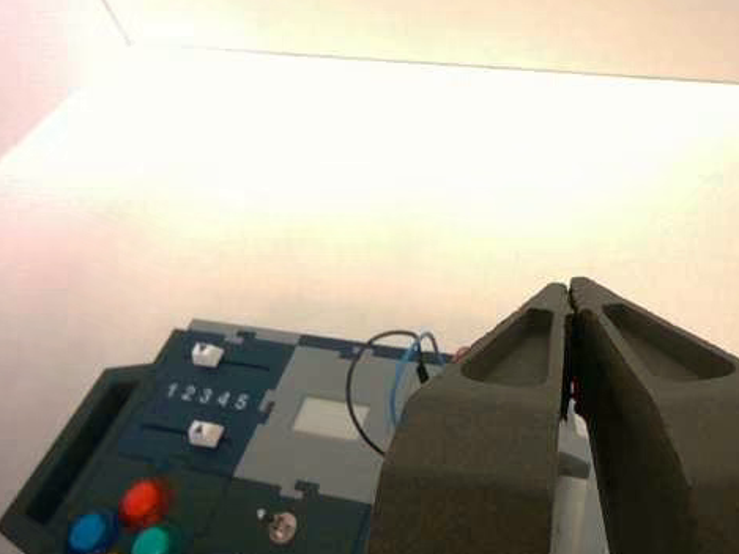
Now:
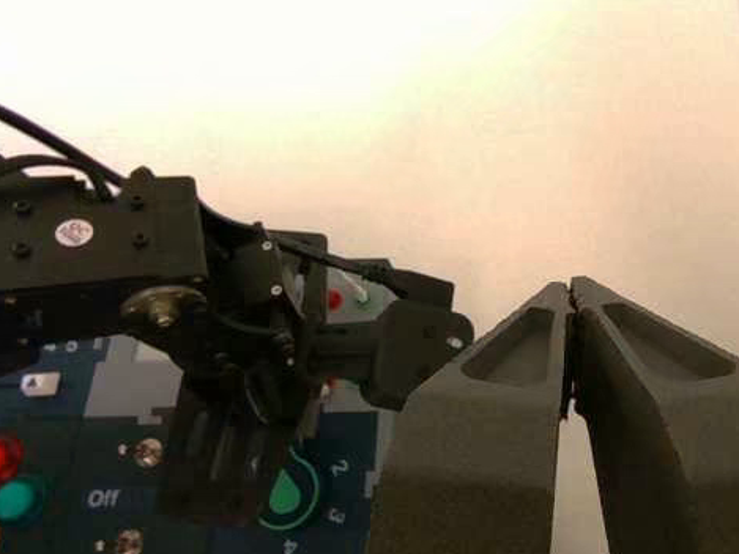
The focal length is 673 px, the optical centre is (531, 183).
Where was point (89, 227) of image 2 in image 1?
moved
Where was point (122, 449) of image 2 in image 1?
[260, 513]
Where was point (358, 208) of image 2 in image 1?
hidden
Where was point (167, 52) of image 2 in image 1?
[380, 166]
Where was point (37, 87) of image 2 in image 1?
[268, 184]
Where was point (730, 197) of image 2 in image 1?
out of view
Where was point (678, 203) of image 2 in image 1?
out of view
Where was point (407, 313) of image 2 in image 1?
hidden
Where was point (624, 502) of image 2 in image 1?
on the gripper
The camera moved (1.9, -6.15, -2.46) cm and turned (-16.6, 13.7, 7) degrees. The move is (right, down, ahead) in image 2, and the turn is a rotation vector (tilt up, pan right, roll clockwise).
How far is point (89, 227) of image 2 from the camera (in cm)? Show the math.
In image 1: it moved, so can't triangulate
Estimated depth ≈ 23.9 cm
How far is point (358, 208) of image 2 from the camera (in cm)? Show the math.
In image 1: hidden, so can't triangulate
Estimated depth ≈ 61.6 cm
